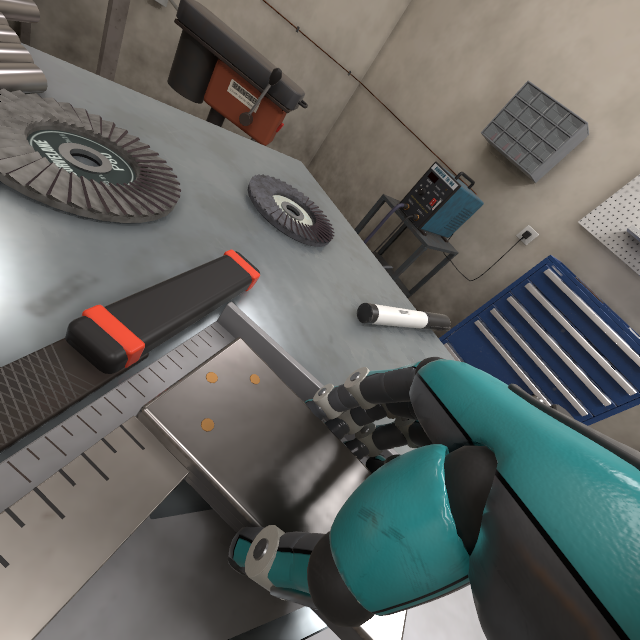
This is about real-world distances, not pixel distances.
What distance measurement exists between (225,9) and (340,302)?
2.338 m

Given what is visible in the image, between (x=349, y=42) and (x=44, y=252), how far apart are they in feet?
9.447

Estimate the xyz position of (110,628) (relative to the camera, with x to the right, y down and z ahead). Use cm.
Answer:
(-5.5, 8.1, 8.4)

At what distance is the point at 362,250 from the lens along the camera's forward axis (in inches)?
14.77

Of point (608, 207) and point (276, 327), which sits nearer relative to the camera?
point (276, 327)

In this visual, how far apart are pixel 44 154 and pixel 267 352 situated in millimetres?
163

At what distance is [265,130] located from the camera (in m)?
1.151

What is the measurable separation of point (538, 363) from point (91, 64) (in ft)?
8.822

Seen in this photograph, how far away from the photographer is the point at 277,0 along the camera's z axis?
1.868m

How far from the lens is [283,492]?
0.316 feet

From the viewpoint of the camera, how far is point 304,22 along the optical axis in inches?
79.82

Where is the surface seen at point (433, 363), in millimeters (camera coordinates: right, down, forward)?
(29, 11, 83)

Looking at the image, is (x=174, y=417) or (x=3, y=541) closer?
(x=3, y=541)

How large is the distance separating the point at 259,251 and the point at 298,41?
255.3cm

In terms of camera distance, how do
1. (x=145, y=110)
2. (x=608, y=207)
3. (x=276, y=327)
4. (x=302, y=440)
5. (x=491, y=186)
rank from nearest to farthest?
(x=302, y=440) < (x=276, y=327) < (x=145, y=110) < (x=608, y=207) < (x=491, y=186)

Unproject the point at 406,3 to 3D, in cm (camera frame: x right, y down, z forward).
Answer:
(60.2, -220.4, 224.9)

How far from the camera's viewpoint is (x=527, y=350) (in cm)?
150.8

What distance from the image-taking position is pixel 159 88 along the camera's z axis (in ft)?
6.307

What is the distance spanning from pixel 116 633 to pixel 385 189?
2685 mm

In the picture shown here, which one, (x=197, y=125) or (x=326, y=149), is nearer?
(x=197, y=125)

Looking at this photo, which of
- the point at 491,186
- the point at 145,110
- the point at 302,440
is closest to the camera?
the point at 302,440

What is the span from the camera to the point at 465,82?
205.6 cm

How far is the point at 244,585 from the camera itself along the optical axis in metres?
0.107
